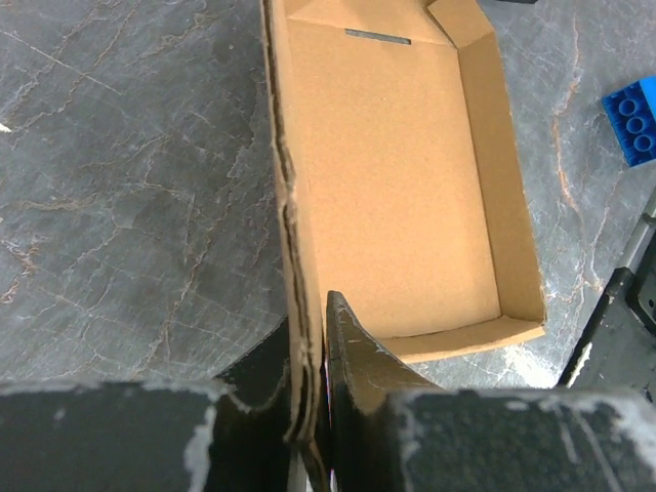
Query: Please report the distance between the lens and the surface at [317, 249]. In millimeters, please.
Result: I'd say 243 millimeters.
Query: Please report the distance between the lens and the surface at [68, 372]. In millimeters, please.
Result: I'd say 191 millimeters.
Query: Please report the distance between the lens and the surface at [167, 168]. In millimeters, please.
Result: I'd say 223 millimeters.
Query: Please report the distance between the lens and the surface at [8, 293]. In millimeters, please.
Result: I'd say 187 millimeters.
Query: Please report the distance between the lens and the surface at [485, 303]. In millimeters, please.
Result: I'd say 281 millimeters.
Query: Please report the distance between the lens and the surface at [4, 327]. In millimeters, please.
Result: I'd say 185 millimeters.
Query: How far off is the surface at [6, 183] from whoever took this picture in millimeters?
Result: I'd estimate 194 millimeters.
